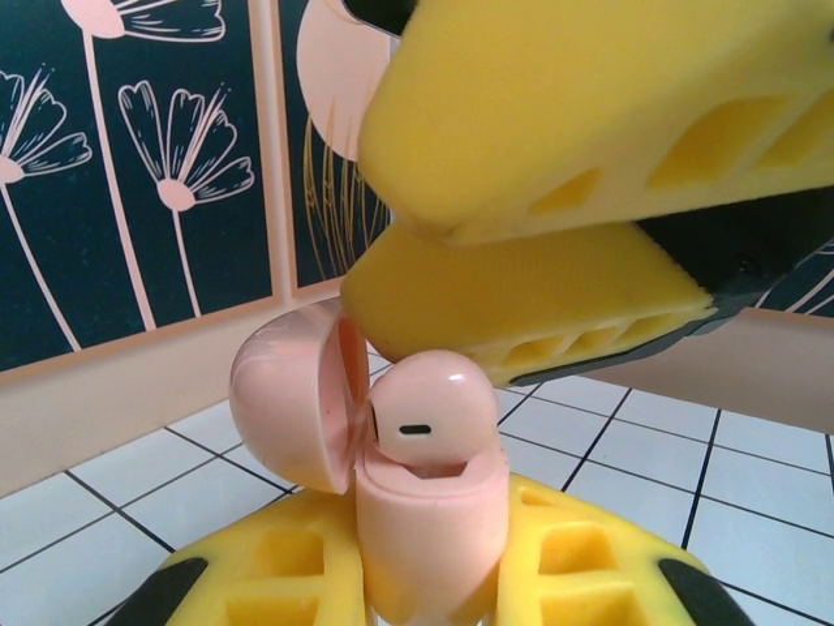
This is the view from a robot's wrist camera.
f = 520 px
Tell me the move, in the camera's own directions (left/right, up/down, forward/back), that brings the round lid near (289, 393) to where the wireless bluetooth earbuds near (424, 408) is. Give it in centimetres. Use signs: + is left and up and forward. -> [-1.9, -0.1, -0.5]
To bring the wireless bluetooth earbuds over to the charging case near (429, 528), does the robot need to move it down or up in the image? -> down
Measured against the round lid, does the charging case near (429, 528) sit left or right in the frame? -> right
Is the wireless bluetooth earbuds under 3 cm wide? -> Yes.
